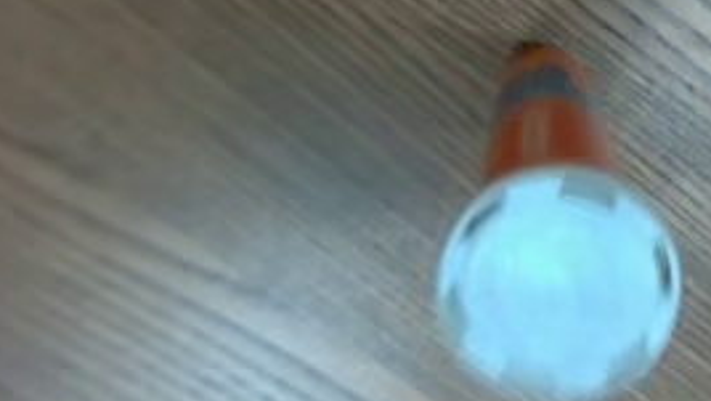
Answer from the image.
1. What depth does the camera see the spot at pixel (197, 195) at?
0.273m.
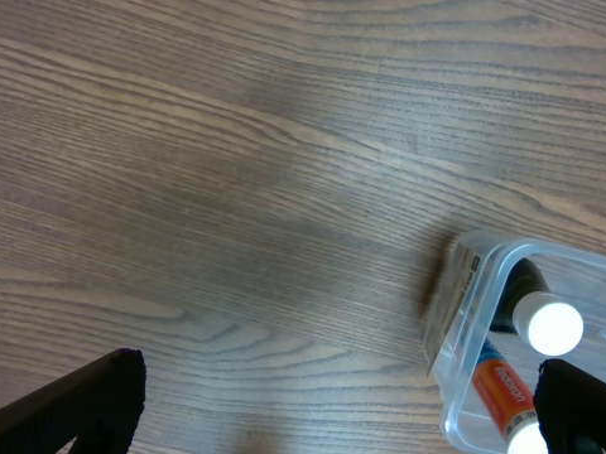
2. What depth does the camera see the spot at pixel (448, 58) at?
0.289m.
